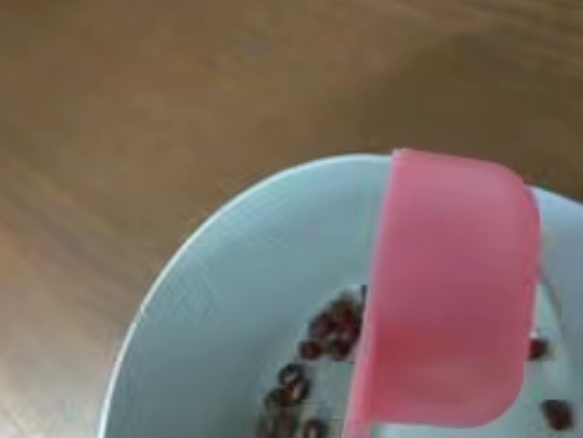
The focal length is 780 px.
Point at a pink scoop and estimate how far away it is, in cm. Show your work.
Location: (457, 233)
Opposite edges: (430, 424), (473, 162)
Size in the image = √((473 - 430)² + (424 - 162)²) = 266 px
Actual size ≈ 3.9 cm
Depth = focal length · actual size / size in the image = 780 · 3.9 / 266 = 11.4 cm
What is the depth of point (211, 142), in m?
0.340
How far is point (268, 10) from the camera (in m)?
0.352
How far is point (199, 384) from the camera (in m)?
0.206
